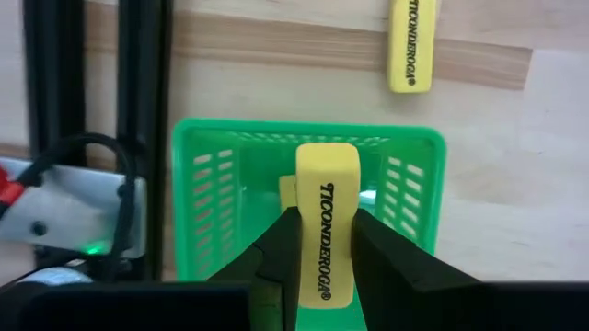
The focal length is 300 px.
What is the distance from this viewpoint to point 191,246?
14.0 cm

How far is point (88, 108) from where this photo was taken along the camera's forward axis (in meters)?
0.186

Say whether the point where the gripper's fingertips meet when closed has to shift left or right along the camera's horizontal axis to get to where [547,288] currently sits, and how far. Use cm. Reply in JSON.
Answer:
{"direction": "right", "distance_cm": 1.9}

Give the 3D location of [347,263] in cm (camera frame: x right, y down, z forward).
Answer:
(1.8, 3.3, 10.4)

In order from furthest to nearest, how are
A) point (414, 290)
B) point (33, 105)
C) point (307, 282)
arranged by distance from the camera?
point (33, 105) > point (307, 282) > point (414, 290)

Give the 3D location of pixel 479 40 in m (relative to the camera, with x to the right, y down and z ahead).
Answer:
(0.102, -0.071, 0.164)

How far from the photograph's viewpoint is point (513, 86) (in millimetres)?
168

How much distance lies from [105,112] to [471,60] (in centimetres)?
22.2

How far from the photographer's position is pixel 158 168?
179mm

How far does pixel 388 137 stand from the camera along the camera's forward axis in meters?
0.123

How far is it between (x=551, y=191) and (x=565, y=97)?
0.183ft

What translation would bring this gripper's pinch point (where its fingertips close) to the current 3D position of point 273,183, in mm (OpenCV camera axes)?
(-25, -9, 76)

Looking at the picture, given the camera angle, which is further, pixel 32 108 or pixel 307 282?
pixel 32 108

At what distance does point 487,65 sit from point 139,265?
23.4 cm

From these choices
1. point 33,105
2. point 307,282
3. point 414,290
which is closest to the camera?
point 414,290

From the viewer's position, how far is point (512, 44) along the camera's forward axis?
163 millimetres

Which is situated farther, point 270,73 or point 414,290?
point 270,73

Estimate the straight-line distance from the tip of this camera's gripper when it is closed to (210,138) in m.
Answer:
0.072

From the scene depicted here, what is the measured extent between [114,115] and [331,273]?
0.546 ft

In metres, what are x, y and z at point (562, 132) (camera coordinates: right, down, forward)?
(0.154, -0.020, 0.171)

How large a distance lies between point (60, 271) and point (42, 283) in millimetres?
12

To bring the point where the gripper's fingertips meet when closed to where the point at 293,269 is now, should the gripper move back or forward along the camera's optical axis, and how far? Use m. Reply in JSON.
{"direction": "back", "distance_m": 0.036}

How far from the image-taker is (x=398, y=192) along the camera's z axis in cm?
15.7

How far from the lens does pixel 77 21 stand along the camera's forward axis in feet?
0.568

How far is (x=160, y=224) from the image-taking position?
0.188 m

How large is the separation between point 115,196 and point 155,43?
8.9 centimetres

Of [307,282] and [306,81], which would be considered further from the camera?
[306,81]
